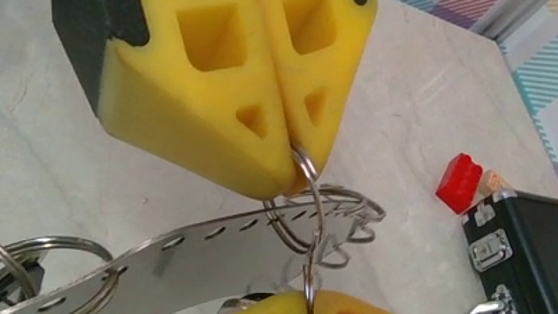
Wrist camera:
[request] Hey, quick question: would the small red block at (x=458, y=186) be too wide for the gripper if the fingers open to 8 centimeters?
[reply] Nope.
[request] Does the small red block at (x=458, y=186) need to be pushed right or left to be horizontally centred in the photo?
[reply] Left.
